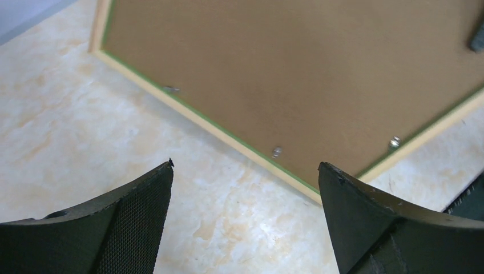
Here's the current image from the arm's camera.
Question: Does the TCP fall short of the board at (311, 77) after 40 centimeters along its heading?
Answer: no

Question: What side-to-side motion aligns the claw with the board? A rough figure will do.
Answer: right 8 centimeters

